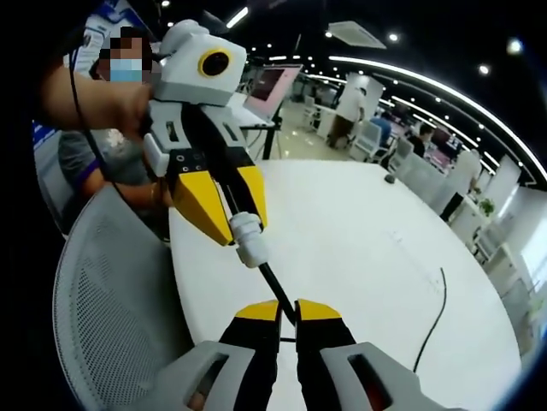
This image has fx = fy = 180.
camera depth of the gland at (249, 237) ... 102 mm.
farther from lens, the spot at (202, 324) or the spot at (162, 277) ... The spot at (162, 277).
farther one between the spot at (324, 310) and the spot at (185, 229) ... The spot at (185, 229).
the spot at (399, 299) distance from viewpoint ... 317 mm.
camera-to-spot at (179, 349) distance ... 187 mm.
